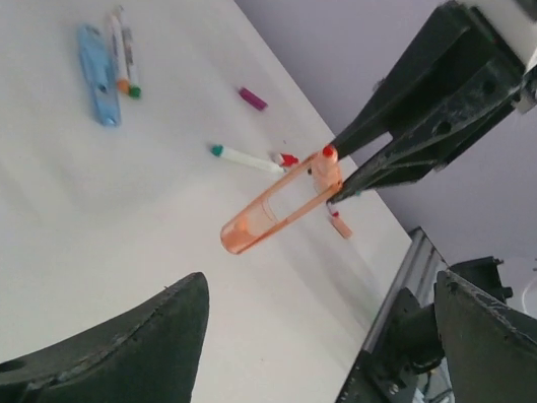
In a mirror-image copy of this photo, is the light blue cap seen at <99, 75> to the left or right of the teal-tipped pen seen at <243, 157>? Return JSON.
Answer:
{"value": "right"}
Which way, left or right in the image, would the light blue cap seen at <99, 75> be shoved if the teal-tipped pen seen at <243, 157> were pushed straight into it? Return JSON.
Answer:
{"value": "left"}
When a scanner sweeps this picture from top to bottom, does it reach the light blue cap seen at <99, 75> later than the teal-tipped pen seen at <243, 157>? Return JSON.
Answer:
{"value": "no"}
